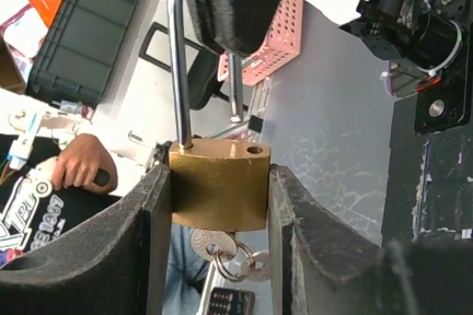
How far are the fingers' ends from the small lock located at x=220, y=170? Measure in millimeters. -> Approximately 11 mm
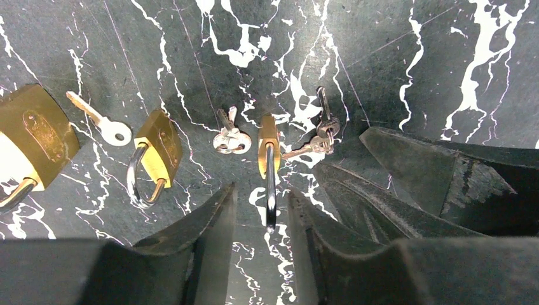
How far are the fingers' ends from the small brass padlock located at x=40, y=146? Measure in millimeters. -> Approximately 123 mm
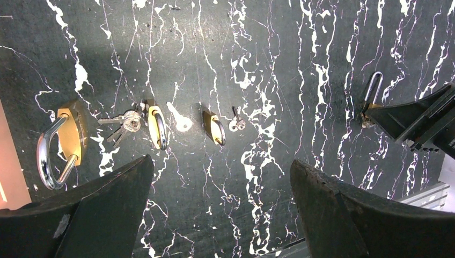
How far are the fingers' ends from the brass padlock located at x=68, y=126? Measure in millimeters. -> Approximately 153 mm
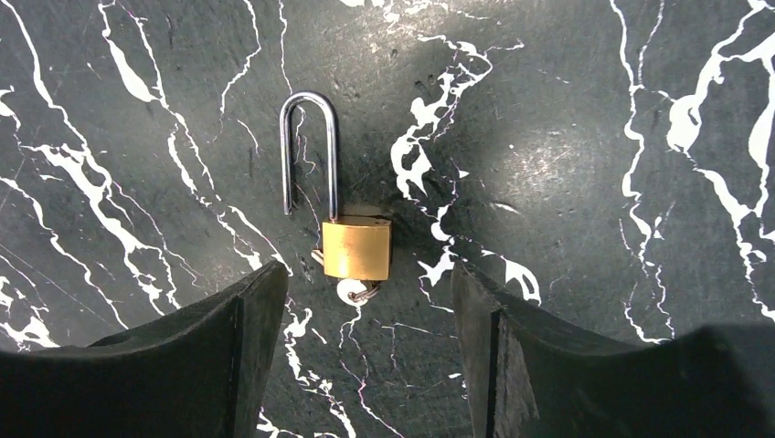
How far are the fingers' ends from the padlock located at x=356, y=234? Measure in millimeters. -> Approximately 26 mm
